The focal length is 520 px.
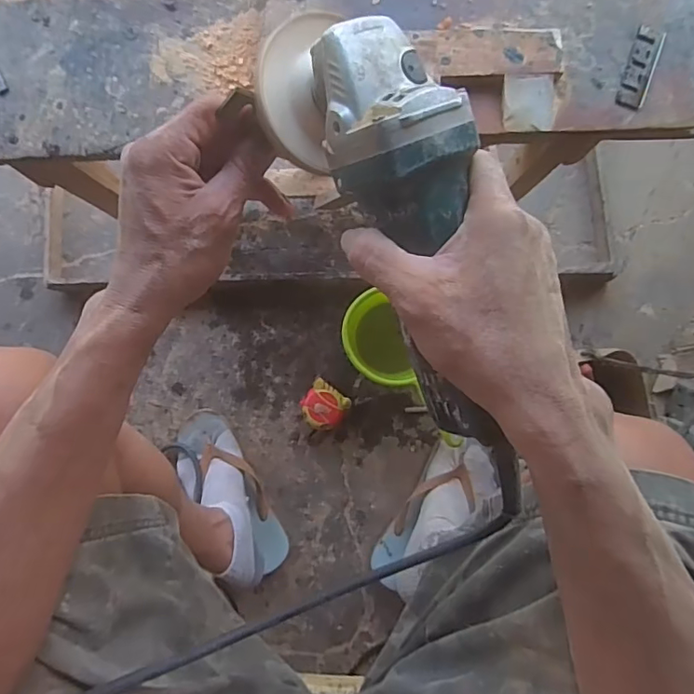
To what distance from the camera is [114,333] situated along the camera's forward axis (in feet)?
1.035

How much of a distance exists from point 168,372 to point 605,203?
2.591ft

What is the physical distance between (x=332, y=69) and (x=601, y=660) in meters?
0.356

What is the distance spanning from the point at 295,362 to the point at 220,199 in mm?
595

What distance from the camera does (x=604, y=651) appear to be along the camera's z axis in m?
0.299

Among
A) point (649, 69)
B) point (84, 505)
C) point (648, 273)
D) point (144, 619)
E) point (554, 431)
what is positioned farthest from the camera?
point (648, 273)

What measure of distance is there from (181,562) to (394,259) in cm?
35.9

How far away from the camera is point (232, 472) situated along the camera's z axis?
2.645ft

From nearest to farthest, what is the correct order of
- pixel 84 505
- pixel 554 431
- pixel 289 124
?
pixel 554 431, pixel 289 124, pixel 84 505

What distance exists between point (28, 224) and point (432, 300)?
90.8cm

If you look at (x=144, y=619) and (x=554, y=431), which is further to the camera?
(x=144, y=619)

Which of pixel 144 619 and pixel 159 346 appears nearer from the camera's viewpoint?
pixel 144 619

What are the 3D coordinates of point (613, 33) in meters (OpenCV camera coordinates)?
(0.255, -0.301, 0.475)

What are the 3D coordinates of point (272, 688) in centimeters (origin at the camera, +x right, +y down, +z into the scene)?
(-5.9, 27.1, 44.0)

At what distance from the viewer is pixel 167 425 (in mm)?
892

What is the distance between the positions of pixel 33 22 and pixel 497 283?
536 millimetres

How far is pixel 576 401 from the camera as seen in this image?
0.259 meters

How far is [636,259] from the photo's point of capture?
0.881 m

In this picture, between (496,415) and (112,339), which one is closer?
(496,415)

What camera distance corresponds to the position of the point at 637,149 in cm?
87.4

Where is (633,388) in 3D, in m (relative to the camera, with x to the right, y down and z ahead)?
(0.390, 0.055, 0.713)

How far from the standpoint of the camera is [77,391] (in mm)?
313

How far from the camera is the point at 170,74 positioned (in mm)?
496
